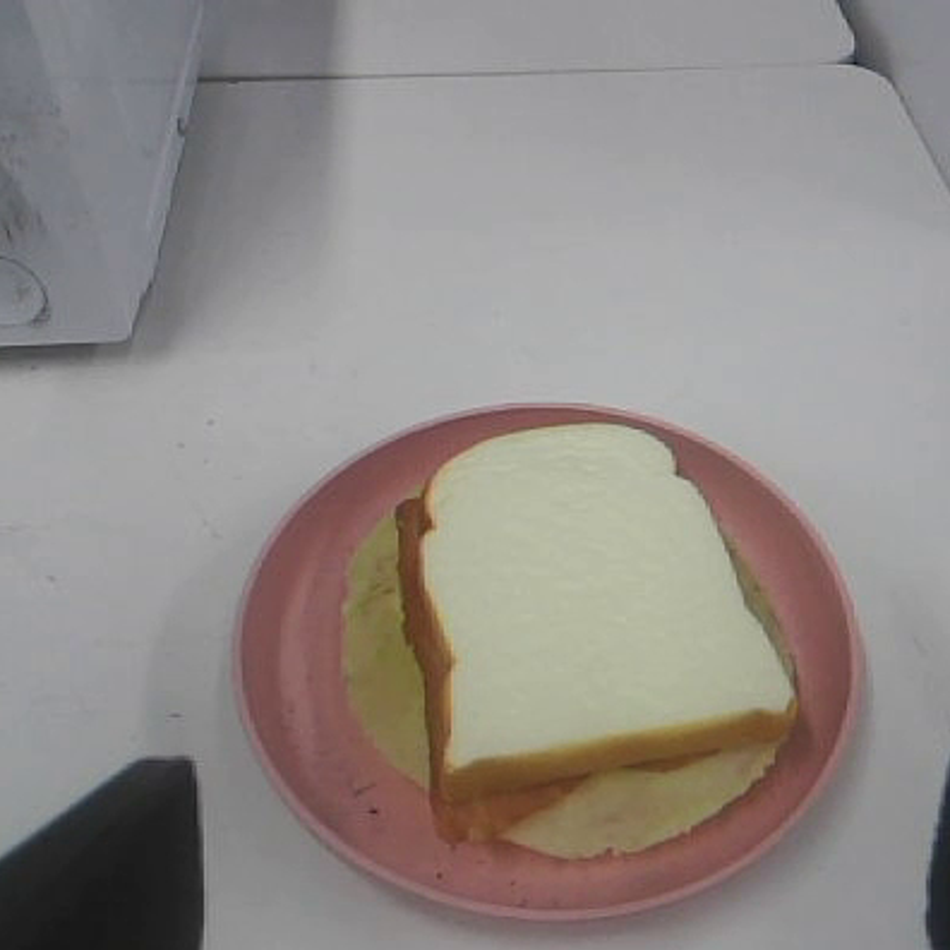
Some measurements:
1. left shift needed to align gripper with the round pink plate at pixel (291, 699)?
yes
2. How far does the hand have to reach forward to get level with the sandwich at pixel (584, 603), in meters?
About 0.241 m, forward only.
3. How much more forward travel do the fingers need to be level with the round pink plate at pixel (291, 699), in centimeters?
I'd say 25.1 cm.
